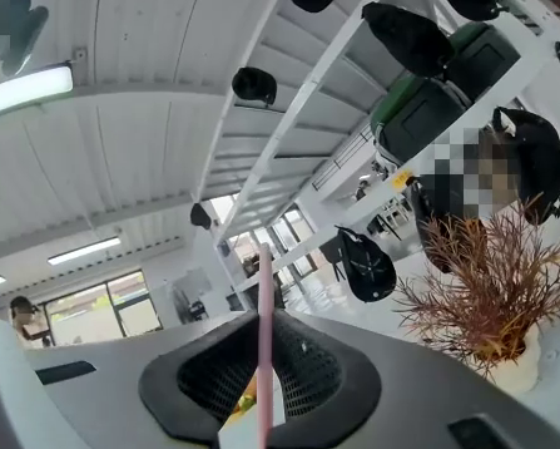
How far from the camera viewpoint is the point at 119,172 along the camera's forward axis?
1.811m

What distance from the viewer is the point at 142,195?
2381 mm

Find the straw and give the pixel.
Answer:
[264, 339]

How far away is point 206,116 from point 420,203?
90.43 inches

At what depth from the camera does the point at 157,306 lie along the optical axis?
341.3 centimetres

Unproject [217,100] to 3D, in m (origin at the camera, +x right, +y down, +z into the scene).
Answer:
(-0.625, -1.272, 1.661)

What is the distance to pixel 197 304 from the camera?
198.3cm

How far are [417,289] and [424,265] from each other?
24.7 cm

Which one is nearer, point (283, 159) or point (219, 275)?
point (283, 159)

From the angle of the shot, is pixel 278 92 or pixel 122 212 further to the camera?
pixel 122 212

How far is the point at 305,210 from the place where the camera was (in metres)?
6.717

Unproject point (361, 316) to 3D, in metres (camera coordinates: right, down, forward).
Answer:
(0.334, 0.373, 0.707)

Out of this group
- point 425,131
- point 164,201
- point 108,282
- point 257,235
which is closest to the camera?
point 425,131

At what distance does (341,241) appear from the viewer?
0.588 metres

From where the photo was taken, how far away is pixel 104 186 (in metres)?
1.804

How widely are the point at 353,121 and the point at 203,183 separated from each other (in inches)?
44.63

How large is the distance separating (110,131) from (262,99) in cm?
177.6

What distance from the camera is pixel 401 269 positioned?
95.5 cm
